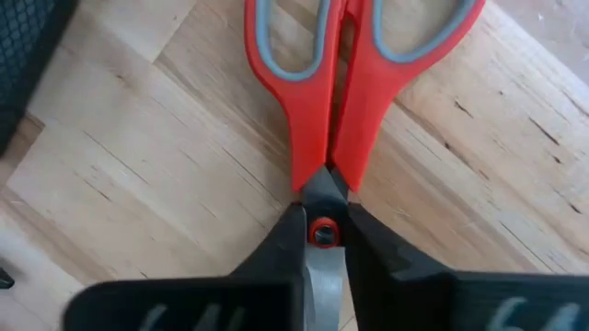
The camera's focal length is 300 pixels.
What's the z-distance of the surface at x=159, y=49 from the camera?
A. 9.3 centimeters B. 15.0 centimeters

A. 9.3 centimeters

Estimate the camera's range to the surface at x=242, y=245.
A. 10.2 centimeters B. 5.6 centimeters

A. 10.2 centimeters

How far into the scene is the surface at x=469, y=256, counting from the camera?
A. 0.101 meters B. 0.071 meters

A. 0.101 meters

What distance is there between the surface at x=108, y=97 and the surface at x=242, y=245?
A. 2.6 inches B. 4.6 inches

A. 2.6 inches

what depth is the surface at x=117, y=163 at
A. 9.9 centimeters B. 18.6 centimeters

A. 9.9 centimeters

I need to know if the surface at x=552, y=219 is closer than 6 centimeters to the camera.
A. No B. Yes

A. No

